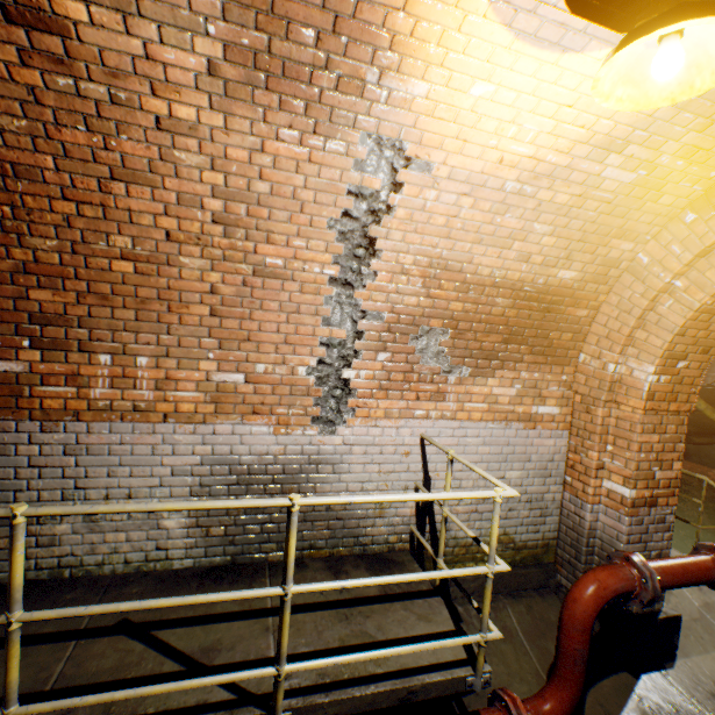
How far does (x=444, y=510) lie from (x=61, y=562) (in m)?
3.17

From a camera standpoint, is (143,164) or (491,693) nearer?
(143,164)

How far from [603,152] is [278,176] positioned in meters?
2.34

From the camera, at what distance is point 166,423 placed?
123 inches

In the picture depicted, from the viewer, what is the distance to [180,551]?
3252mm

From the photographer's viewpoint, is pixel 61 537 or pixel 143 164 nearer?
pixel 143 164

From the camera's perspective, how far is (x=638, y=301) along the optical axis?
3562 mm

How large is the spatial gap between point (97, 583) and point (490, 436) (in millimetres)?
3782

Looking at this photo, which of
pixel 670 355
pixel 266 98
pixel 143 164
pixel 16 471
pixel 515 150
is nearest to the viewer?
pixel 266 98

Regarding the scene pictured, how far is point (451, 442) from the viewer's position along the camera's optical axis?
3.89 m

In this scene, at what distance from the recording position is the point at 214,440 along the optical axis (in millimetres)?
3237

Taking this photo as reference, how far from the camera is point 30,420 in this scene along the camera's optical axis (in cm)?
285

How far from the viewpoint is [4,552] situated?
2.89 metres

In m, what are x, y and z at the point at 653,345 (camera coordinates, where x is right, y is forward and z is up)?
(2.81, 3.54, 0.11)

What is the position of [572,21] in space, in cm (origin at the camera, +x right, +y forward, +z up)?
(109, 187, 171)

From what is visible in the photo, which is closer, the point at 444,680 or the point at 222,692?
the point at 222,692

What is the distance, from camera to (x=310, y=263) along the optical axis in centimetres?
305

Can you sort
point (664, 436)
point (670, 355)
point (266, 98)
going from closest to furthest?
1. point (266, 98)
2. point (670, 355)
3. point (664, 436)

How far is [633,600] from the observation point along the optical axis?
2.89 metres

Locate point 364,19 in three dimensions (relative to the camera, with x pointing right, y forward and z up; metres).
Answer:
(0.03, 1.87, 1.72)

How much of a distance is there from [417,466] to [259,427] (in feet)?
5.38

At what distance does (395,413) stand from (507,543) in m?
2.09

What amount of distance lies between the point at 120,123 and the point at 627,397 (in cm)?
477
